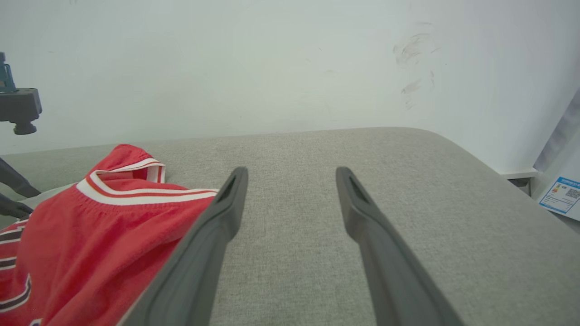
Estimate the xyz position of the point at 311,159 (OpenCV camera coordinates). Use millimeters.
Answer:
(32, -2, 314)

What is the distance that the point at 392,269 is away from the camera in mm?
62

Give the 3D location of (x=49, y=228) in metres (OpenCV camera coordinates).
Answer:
(-0.168, 0.048, 0.145)

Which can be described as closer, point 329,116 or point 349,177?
point 349,177

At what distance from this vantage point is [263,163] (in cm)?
30.5

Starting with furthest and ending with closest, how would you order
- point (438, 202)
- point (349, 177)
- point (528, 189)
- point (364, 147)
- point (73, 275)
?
point (528, 189), point (364, 147), point (438, 202), point (73, 275), point (349, 177)

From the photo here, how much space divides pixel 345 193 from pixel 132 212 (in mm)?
150

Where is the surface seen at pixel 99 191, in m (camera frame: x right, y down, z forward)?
(-0.145, 0.024, 0.164)

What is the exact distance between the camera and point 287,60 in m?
0.515

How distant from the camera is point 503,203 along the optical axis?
23.9 cm

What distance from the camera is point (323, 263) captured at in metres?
0.181

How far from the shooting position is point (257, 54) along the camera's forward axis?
50.4 cm

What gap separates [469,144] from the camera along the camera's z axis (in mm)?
665

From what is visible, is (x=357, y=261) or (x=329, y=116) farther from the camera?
(x=329, y=116)

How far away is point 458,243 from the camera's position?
0.642 ft

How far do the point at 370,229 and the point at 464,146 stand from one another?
0.787 meters

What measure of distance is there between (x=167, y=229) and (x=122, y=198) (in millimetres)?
50

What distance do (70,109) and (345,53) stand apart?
0.705 m

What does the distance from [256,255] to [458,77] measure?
2.181 ft

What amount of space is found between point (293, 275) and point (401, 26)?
0.563 m

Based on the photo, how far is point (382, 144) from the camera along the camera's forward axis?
0.357 m

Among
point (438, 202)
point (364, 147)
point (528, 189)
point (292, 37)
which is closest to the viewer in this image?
point (438, 202)

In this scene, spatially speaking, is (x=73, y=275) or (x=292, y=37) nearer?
(x=73, y=275)
